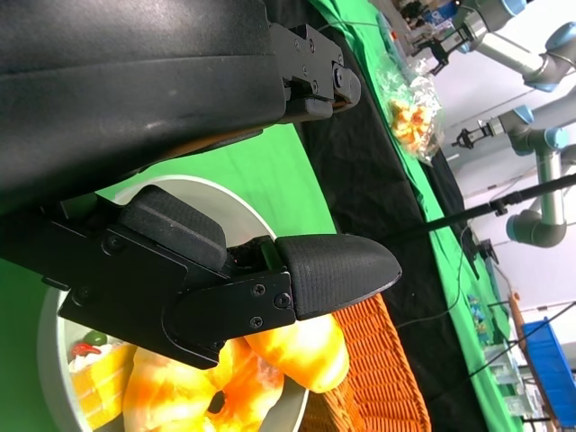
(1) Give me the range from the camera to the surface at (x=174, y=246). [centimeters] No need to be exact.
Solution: That's 7 centimeters.
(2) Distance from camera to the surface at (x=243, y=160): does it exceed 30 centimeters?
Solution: yes
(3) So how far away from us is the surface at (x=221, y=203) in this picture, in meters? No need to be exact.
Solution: Looks like 0.28 meters.
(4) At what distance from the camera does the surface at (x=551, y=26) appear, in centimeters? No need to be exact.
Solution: The surface at (x=551, y=26) sits about 145 centimeters away.
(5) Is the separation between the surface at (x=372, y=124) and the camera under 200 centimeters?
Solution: yes
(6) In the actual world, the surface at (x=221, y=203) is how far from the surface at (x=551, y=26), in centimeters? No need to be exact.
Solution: It's about 181 centimeters.
